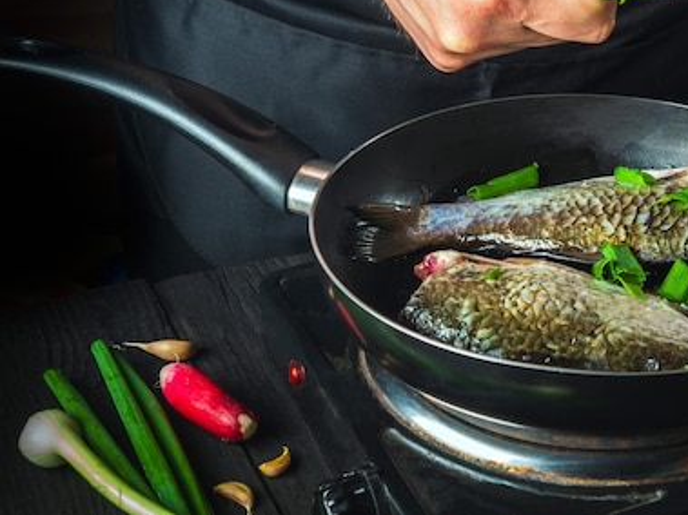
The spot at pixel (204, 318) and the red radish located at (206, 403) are 0.078 m apart.
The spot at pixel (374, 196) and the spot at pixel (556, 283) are 0.112 m apart.
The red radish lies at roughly 0.849 m from the camera.
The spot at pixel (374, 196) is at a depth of 0.913 m.
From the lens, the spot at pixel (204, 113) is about 0.897 m away.
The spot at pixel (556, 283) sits 0.845 m from the camera.
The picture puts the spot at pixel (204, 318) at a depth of 0.920 m.
